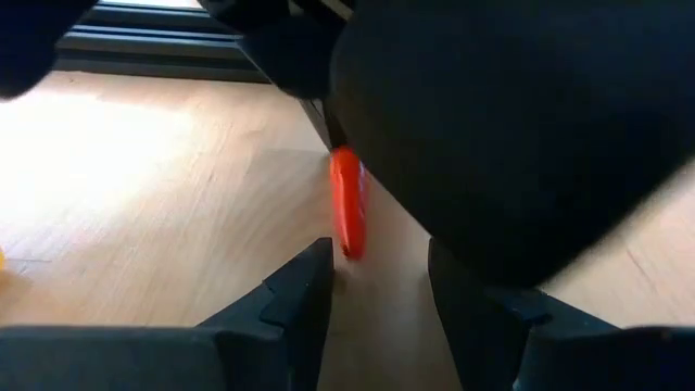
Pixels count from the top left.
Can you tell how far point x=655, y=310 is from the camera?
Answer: Roughly 11.8 cm.
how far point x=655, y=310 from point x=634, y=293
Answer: Roughly 0.7 cm.
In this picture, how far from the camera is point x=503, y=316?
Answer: Roughly 6.7 cm.
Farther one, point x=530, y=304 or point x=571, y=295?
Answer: Point x=571, y=295.
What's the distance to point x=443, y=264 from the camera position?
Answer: Roughly 10.0 cm.
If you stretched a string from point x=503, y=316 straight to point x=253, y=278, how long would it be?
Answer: Roughly 8.2 cm.
